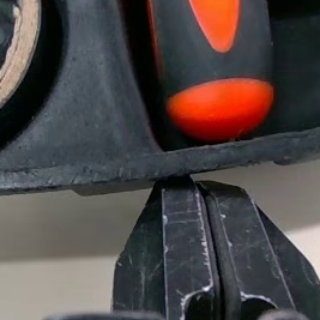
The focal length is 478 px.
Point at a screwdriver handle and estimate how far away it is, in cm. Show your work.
Position in the image: (210, 24)
Edges: (151, 21), (266, 6)
Apparent size = sqrt((266 - 151)^2 + (21 - 6)^2) = 116 px
Real size ≈ 2.5 cm
Distance = focal length * real size / apparent size = 478 * 2.5 / 116 = 10.3 cm
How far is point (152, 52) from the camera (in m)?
0.11
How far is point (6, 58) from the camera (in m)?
0.10
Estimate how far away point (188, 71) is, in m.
0.10
